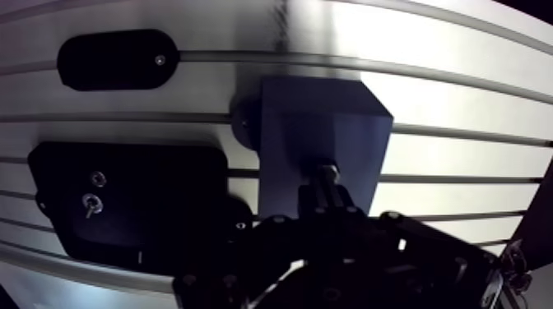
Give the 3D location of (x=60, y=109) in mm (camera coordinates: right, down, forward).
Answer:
(-182, -43, 237)

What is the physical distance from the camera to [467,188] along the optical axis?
27.8 centimetres

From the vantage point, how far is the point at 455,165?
263 millimetres

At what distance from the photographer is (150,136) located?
0.828 ft

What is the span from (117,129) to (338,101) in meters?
0.183

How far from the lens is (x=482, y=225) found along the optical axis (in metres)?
0.306

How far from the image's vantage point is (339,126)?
0.552 feet

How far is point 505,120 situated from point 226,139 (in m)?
0.263

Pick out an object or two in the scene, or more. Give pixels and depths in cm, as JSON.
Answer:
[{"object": "blue block", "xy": [321, 131], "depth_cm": 17.0}, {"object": "black oval bracket", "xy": [115, 60], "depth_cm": 20.8}, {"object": "slotted table", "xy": [444, 107], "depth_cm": 23.3}, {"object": "black tray", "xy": [164, 177], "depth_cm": 26.6}]

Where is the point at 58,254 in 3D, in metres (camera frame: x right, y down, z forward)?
(-0.275, 0.129, 0.341)

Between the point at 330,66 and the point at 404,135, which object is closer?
the point at 330,66

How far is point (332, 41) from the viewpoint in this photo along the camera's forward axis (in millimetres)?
211

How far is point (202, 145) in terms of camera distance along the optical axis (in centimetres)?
25.7

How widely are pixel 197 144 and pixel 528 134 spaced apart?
13.01 inches

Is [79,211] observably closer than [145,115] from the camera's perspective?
No

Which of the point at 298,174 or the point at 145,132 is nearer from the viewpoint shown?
the point at 298,174

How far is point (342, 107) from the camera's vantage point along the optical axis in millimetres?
173

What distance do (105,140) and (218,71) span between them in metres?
0.121
